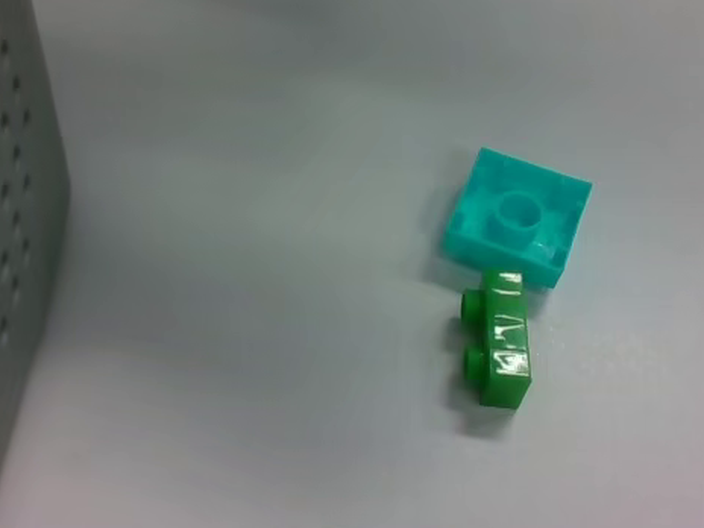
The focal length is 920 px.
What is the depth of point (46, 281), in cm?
23.0
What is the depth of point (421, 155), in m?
0.27
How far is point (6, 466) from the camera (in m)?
0.22
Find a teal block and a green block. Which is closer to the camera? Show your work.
Teal block: at (519, 210), depth ~ 25.2 cm
Green block: at (495, 360), depth ~ 22.0 cm
Comparison: 22.0 < 25.2
Closer to the camera: green block
